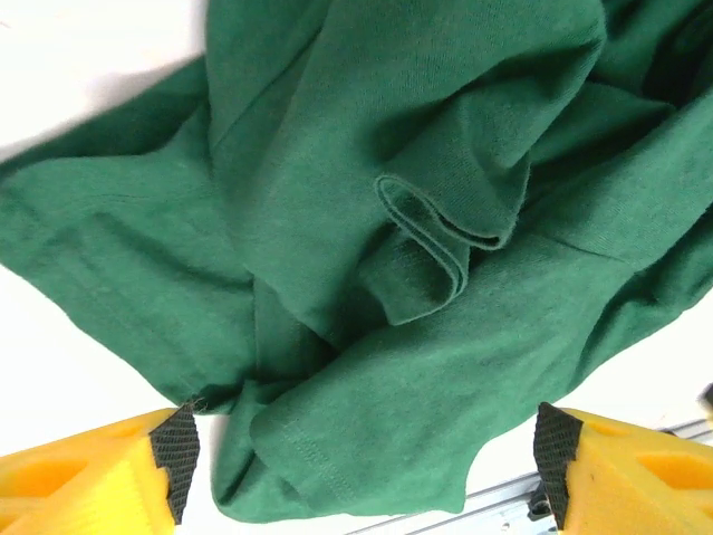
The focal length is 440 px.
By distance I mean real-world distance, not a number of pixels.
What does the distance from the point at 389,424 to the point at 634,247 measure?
0.366 feet

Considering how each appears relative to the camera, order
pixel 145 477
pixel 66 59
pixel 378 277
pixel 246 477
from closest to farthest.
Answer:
pixel 145 477 → pixel 66 59 → pixel 378 277 → pixel 246 477

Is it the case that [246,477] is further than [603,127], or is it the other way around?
[246,477]

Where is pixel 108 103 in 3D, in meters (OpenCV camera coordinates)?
(-0.076, -0.050, 0.133)

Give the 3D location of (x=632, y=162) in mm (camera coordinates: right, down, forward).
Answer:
(87, -33, 138)

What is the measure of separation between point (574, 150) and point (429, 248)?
0.217 ft

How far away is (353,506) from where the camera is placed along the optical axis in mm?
193

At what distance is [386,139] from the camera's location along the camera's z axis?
0.429ft

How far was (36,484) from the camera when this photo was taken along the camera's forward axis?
0.223ft

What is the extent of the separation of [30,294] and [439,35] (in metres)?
0.158

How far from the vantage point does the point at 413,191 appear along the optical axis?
0.397 ft

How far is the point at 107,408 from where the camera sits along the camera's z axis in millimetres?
188

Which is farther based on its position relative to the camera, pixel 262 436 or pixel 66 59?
pixel 262 436

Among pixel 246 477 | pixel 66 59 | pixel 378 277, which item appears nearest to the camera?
pixel 66 59

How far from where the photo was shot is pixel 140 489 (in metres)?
0.072

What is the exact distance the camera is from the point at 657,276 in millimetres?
190

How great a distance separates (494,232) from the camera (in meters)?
0.115

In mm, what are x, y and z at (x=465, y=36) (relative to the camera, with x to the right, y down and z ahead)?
(28, -60, 113)

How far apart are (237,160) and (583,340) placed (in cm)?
16.3

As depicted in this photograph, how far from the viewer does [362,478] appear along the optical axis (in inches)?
7.28

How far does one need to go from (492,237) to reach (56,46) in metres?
0.132

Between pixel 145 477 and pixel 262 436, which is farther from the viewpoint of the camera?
pixel 262 436

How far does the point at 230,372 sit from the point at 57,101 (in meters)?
0.124
